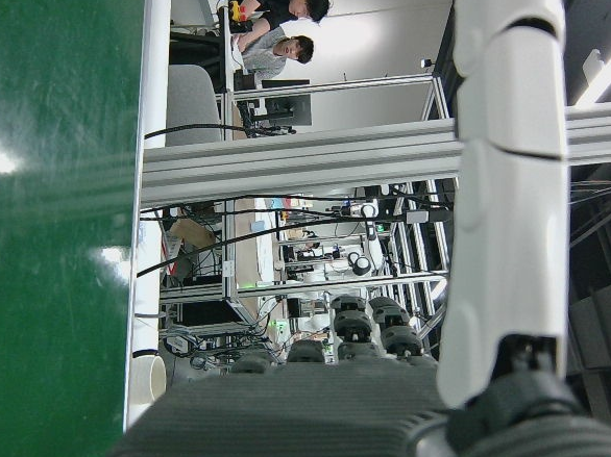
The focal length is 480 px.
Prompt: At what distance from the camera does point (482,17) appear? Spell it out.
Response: Eight centimetres

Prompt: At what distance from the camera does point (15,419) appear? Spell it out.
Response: Twenty centimetres

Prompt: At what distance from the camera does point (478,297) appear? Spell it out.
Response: Seven centimetres

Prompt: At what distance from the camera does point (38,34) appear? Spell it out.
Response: Twenty-five centimetres

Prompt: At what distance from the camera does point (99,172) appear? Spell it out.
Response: Thirty-one centimetres

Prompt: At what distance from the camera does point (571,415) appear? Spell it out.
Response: Six centimetres

